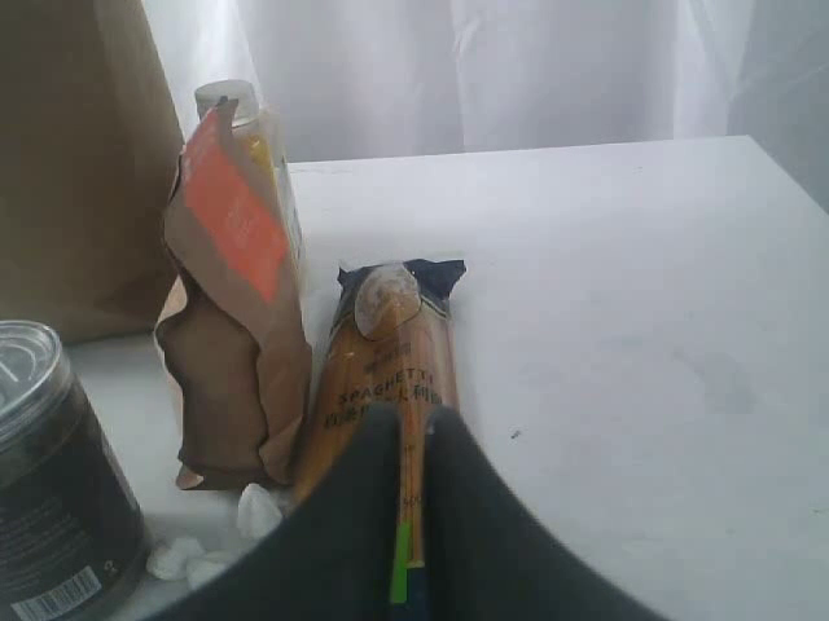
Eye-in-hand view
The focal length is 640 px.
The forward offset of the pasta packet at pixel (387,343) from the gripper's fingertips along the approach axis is 23.9 centimetres.
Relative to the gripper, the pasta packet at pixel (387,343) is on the left.
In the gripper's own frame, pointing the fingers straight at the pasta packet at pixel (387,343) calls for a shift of 1.2 centimetres left and 9.3 centimetres down.
